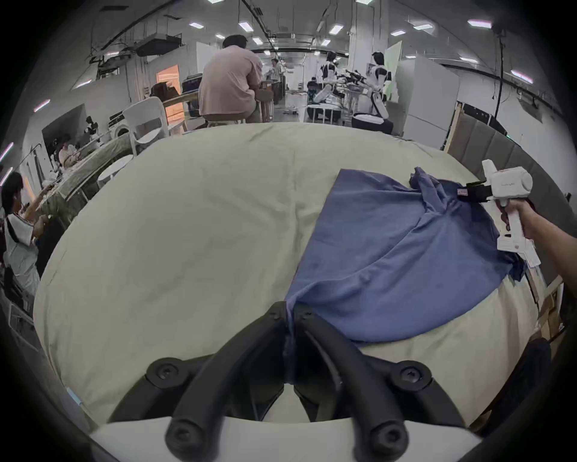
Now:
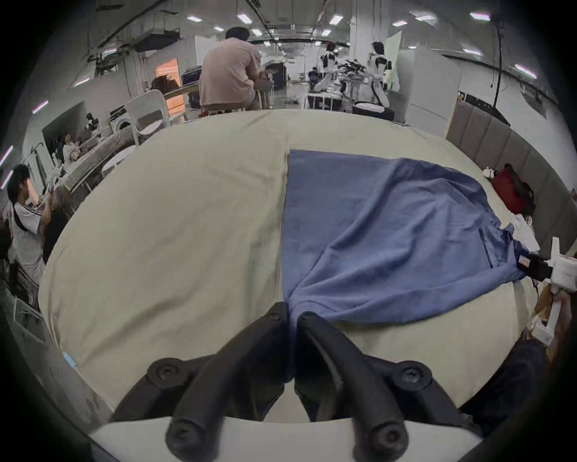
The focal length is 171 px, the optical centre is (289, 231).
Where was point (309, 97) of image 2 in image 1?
[309, 109]
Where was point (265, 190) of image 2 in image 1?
[277, 224]
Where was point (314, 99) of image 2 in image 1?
[314, 110]
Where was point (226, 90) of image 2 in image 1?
[227, 100]
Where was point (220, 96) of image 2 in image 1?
[220, 106]
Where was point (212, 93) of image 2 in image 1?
[212, 102]
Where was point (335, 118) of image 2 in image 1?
[341, 134]
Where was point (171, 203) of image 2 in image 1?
[169, 233]
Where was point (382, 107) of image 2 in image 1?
[381, 119]
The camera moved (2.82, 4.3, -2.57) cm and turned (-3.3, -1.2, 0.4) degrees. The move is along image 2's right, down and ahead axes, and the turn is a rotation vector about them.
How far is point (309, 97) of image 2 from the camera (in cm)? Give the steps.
Match in image 1: (309, 109)
Lens distortion: too large to triangulate
Depth by eye ≈ 276.1 cm
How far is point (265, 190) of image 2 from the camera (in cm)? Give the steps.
Match in image 1: (277, 224)
Lens distortion: small
Without the rotation = (277, 224) rotated by (3.3, 1.2, -0.4) degrees = (280, 214)
Disparity in y = 214 − 190 = 24 px
Pixels from centre = 214 − 231 = -17 px
Depth = (focal length × move down − pixels from centre × move ahead) / disparity = (171 × 4.3 − (-17) × (-2.57)) / 24 = (735.3 − 43.69) / 24 = 691.61 / 24 = 28.8 cm
